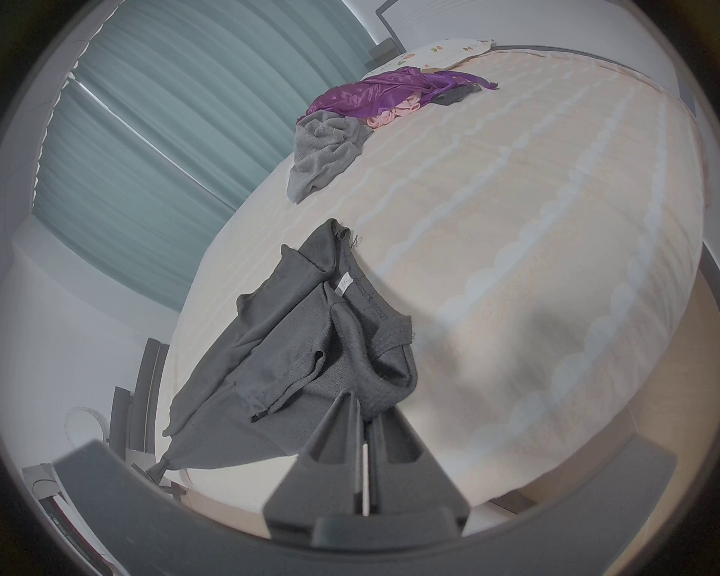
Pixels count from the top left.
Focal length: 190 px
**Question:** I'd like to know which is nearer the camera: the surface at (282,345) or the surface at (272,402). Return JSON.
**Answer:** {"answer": "surface at (272,402)"}

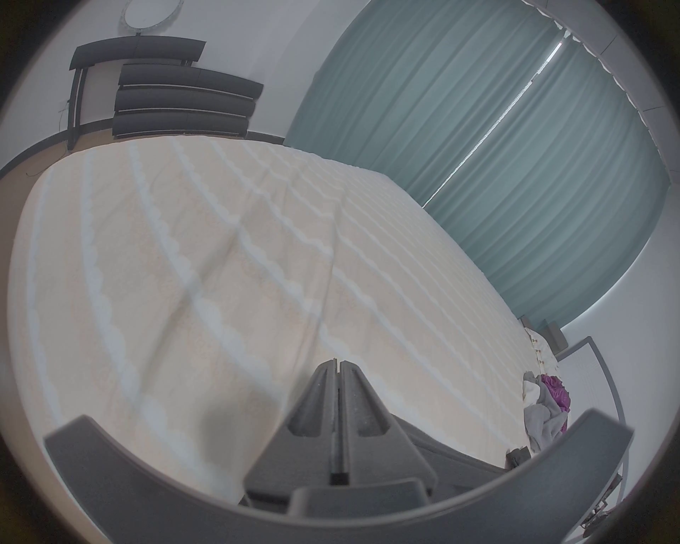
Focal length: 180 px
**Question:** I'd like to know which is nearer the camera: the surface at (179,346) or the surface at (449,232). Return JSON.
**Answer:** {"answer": "surface at (179,346)"}

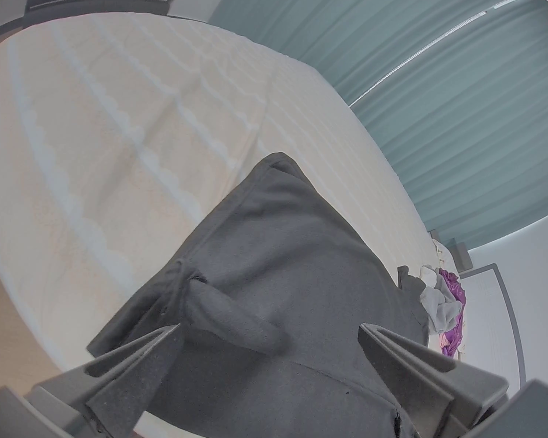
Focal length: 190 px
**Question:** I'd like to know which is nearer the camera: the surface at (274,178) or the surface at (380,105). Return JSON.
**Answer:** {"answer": "surface at (274,178)"}

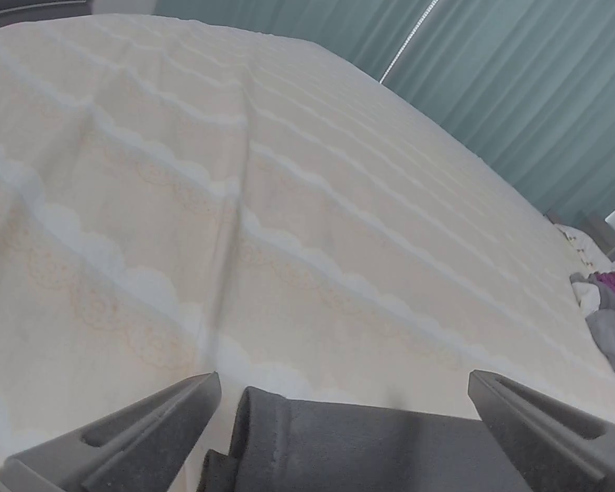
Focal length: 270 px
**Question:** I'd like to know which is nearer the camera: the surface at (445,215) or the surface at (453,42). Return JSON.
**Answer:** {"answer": "surface at (445,215)"}

